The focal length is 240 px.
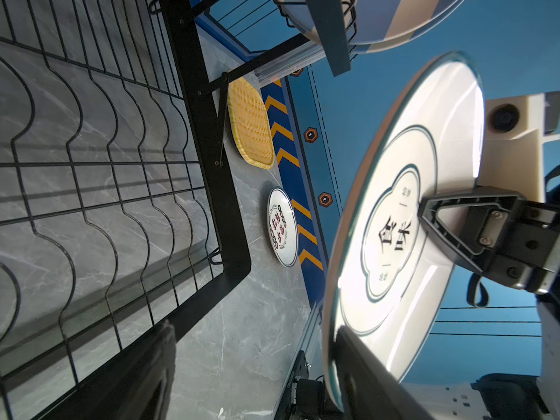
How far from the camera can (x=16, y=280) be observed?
0.156 m

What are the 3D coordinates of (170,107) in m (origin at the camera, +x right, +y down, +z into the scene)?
(-0.161, -0.141, 0.329)

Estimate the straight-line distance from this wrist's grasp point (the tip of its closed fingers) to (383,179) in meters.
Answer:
0.092

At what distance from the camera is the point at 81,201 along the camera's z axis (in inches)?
7.85

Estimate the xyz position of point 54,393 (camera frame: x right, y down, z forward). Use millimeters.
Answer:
(-174, 133, 166)

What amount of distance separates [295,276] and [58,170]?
0.601 m

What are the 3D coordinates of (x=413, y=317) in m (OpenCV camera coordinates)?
(0.103, 0.078, 0.196)

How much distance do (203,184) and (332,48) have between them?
25.9 cm

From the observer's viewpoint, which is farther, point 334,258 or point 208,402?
point 208,402

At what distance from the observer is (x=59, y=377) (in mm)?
170

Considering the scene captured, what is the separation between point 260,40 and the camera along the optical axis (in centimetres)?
61.3

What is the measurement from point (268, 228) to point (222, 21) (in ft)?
1.451

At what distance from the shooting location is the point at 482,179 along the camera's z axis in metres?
0.234

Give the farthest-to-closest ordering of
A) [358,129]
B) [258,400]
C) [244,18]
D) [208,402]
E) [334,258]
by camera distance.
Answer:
[358,129]
[244,18]
[258,400]
[208,402]
[334,258]

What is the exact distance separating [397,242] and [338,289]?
87 millimetres

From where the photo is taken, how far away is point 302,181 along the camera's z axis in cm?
78.5

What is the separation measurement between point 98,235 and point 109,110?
12.6 centimetres

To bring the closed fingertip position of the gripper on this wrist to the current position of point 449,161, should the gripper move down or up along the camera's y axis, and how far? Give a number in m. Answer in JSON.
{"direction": "up", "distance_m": 0.082}

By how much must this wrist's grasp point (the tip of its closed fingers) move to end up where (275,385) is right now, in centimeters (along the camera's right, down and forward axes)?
(-0.3, 28.6, 39.0)

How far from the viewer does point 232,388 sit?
1.192 ft

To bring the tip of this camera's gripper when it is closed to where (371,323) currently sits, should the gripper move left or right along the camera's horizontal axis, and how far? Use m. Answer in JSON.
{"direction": "right", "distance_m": 0.063}

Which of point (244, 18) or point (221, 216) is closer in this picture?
point (221, 216)

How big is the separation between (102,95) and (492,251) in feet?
1.287

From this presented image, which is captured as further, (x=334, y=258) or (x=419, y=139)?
(x=419, y=139)

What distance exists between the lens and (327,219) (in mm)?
779

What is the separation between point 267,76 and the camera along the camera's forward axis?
0.754m

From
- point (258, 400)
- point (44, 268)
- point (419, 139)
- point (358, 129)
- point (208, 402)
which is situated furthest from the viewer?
point (358, 129)
